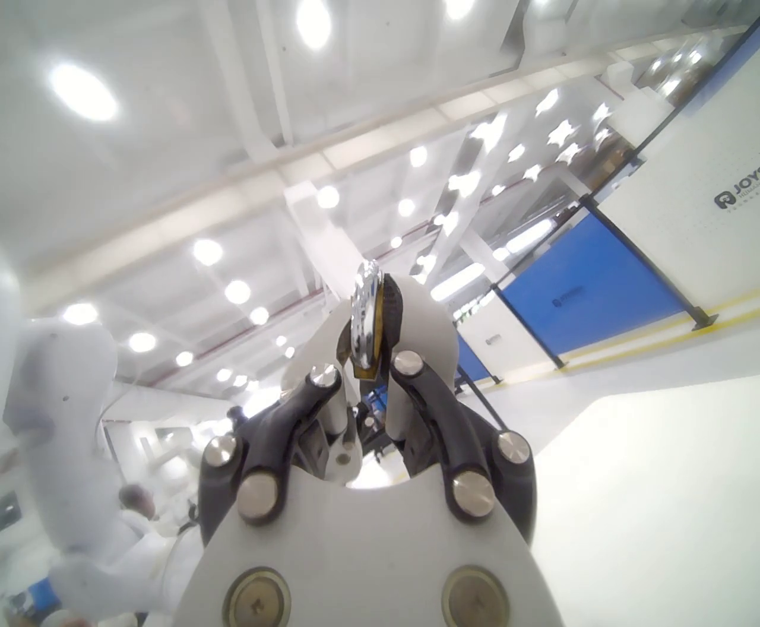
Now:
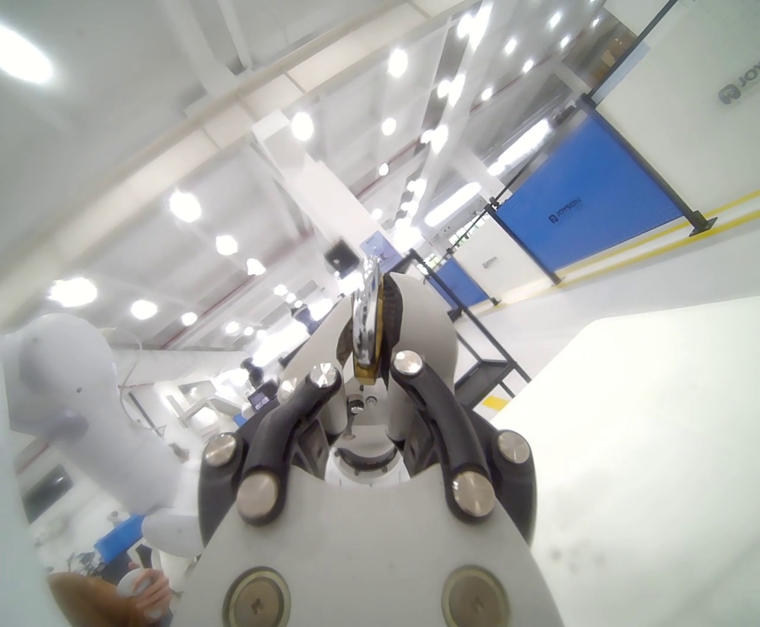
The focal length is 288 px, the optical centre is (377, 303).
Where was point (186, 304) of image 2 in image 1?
[184, 343]
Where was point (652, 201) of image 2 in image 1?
[654, 295]
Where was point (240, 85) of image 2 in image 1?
[279, 156]
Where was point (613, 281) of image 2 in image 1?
[617, 370]
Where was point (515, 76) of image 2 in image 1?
[523, 177]
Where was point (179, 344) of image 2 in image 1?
[167, 384]
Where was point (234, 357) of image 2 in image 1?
[220, 406]
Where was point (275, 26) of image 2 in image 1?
[319, 113]
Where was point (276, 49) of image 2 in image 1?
[317, 132]
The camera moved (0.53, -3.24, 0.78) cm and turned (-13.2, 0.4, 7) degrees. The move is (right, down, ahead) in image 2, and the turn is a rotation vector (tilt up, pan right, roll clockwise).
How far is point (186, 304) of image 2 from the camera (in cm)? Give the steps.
Match in image 1: (184, 343)
Lens distortion: small
Without the rotation = (184, 343) rotated by (13.2, -0.4, -7) degrees = (186, 300)
Parallax in y = 300 - 304 = -4 px, too small to triangulate
Estimated depth ≈ 560.0 cm
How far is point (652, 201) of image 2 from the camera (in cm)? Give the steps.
Match in image 1: (654, 295)
Lens distortion: too large to triangulate
Estimated depth ≈ 193.2 cm
